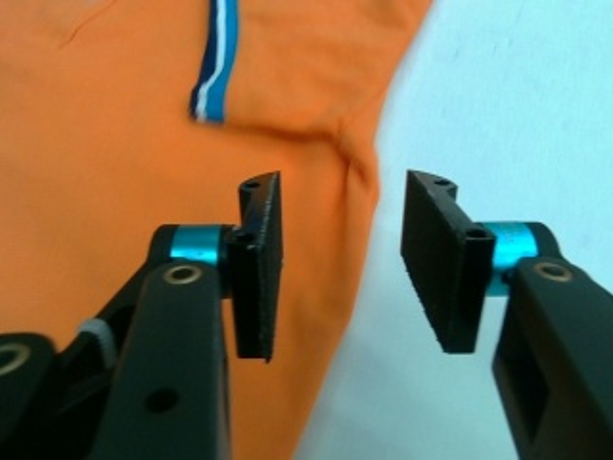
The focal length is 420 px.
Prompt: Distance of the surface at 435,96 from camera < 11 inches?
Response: Yes.

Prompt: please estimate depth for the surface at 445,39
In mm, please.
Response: 222 millimetres.

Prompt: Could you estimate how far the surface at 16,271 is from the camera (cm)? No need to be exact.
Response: 17 centimetres.

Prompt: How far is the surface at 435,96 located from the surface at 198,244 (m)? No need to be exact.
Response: 0.16 metres.

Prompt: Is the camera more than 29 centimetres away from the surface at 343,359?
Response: No.

